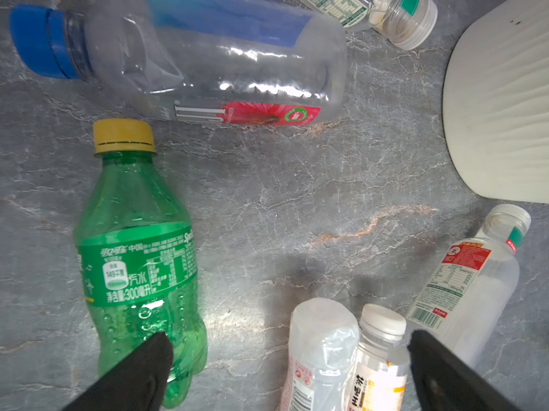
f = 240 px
(1) Which way, rightward or leftward in the camera's view, must the green bottle at [132, 232] be slid to knock into the blue label at [267, 22]?
[A] leftward [B] rightward
Solution: B
(2) If you cropped rows off the top of the photo one at a time, which of the blue label at [267, 22] or the green bottle at [132, 232] would disappear first?
[A] the blue label [B] the green bottle
Solution: A
(3) Ranking the objects by how close they appear to the image's bottom edge, closest first, does the blue-capped bottle at [210, 61] rank above the green bottle at [132, 232]?
[A] no [B] yes
Solution: A
(4) Supposing the image were spun a quarter turn twice, would the green bottle at [132, 232] lie to the right or left of the blue label at [267, 22]?
[A] right [B] left
Solution: A
